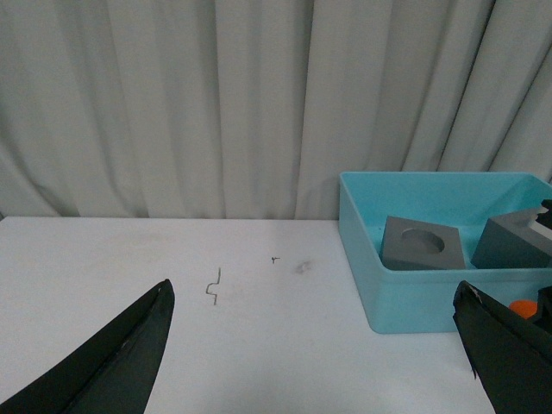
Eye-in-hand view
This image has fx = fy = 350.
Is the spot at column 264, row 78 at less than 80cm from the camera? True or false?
true

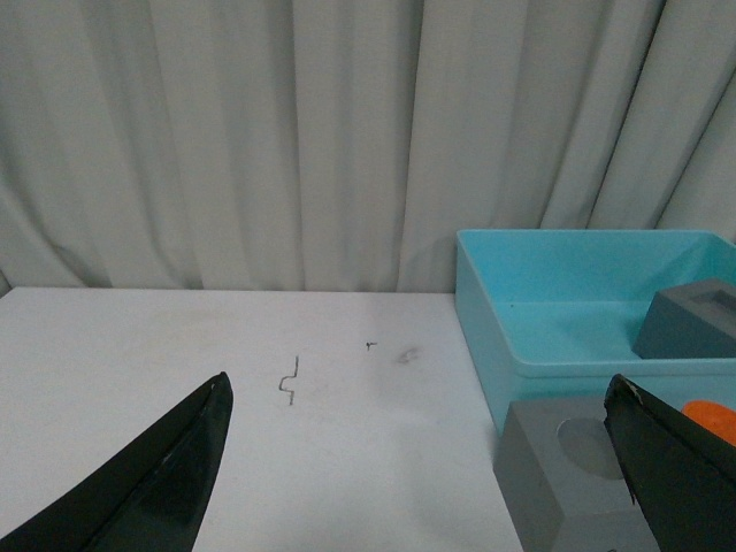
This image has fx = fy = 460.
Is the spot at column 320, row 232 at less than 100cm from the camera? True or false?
true

